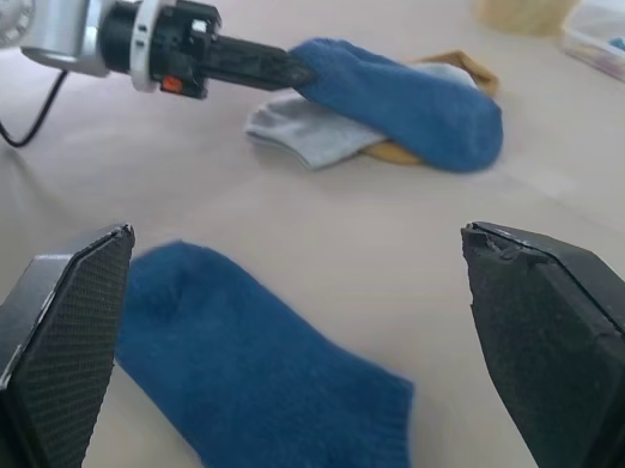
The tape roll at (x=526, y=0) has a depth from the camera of 0.502 m.
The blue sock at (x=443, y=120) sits 0.346 m from the camera.
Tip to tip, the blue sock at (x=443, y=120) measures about 0.147 m.
